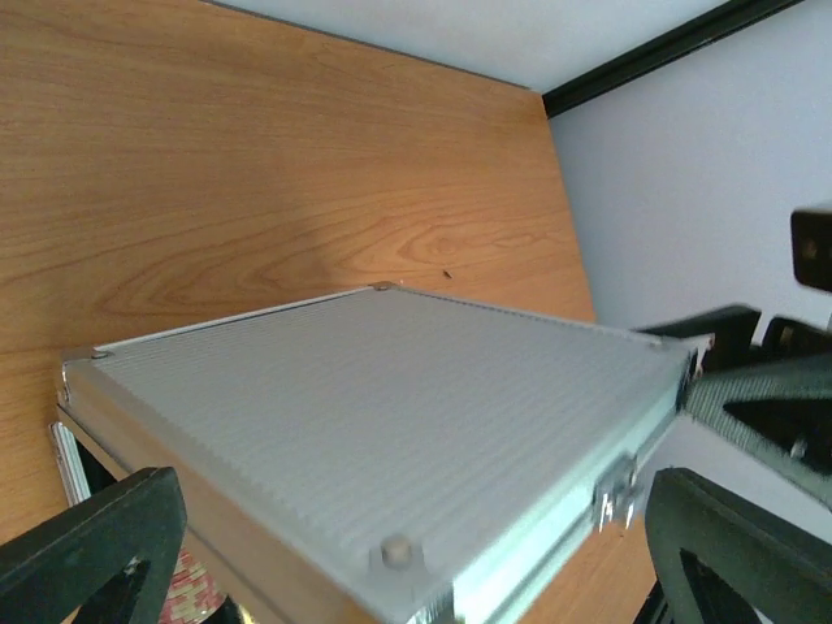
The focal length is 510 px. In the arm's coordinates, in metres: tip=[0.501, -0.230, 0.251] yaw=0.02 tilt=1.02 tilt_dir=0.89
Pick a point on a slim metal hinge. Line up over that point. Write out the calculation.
Slim metal hinge: pixel (616, 497)
Spot straight below the gripper: (277, 488)
Gap right in the image ≈ 0.094 m
Gap up in the image ≈ -0.005 m
Image right, in the arm's axes = (cos(yaw), sin(yaw)) = (cos(0.02), sin(0.02)) = (1.000, 0.020)
Image up, in the arm's axes = (-sin(yaw), cos(yaw)) = (-0.020, 1.000)
Move = gap right * image right + gap up * image up = 0.094 * (1.000, 0.020) + (-0.005) * (-0.020, 1.000) = (0.094, -0.003) m
Target = tip + move = (0.501, -0.230) + (0.094, -0.003) = (0.595, -0.233) m
Distance to move = sqrt(0.094^2 + (-0.003)^2) = 0.094 m
Already lined up (within 0.02 m)? 0.094 >= 0.02, so no
